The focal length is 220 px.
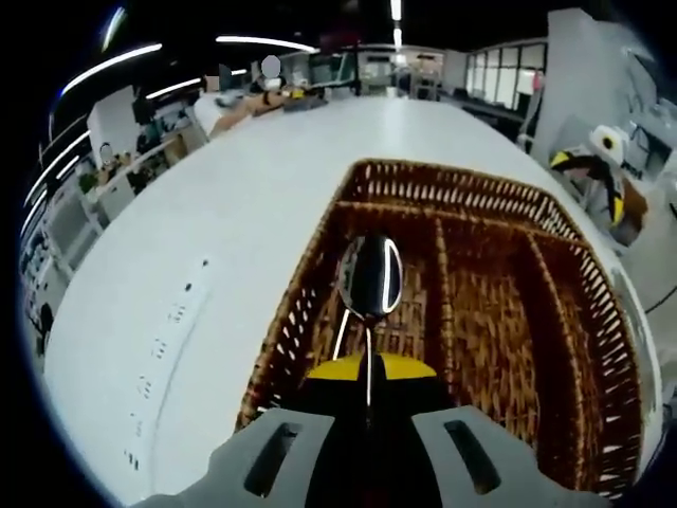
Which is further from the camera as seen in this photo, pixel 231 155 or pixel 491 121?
pixel 491 121

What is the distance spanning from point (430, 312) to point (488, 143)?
1.951ft

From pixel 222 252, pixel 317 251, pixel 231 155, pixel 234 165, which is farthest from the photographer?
pixel 231 155

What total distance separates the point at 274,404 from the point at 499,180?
29.0cm

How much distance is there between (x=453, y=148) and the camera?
0.422 m

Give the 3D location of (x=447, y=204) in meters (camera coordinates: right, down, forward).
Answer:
(0.104, -0.067, 0.249)

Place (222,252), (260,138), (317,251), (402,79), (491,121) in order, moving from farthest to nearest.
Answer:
1. (402,79)
2. (491,121)
3. (260,138)
4. (222,252)
5. (317,251)

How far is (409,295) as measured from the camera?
0.524ft

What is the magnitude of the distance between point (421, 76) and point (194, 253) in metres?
5.397

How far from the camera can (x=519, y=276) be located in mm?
159

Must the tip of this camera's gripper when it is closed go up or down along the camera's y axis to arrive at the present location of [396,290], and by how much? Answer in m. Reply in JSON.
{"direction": "up", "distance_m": 0.033}

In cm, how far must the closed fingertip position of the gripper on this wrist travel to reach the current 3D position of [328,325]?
3.0

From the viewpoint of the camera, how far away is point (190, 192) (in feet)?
1.080

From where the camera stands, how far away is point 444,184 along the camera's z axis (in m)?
0.233

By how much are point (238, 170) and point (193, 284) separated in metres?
0.286

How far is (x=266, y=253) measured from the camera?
0.666ft

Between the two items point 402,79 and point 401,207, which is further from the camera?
point 402,79

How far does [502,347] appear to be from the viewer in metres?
0.126

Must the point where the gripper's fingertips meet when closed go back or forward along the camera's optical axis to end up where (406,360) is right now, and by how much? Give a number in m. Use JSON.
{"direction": "back", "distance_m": 0.024}

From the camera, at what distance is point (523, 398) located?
0.320 ft

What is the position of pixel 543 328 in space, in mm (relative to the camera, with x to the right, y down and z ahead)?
(127, 47, 113)

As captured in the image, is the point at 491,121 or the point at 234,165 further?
the point at 491,121

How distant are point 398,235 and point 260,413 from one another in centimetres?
15.2

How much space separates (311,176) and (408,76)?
5.241 m

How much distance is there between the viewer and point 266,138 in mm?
534

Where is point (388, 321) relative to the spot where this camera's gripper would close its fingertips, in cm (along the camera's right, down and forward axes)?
(2.1, -1.0, 2.2)

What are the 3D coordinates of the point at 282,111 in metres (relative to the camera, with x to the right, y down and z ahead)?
(-0.418, -0.796, 0.951)
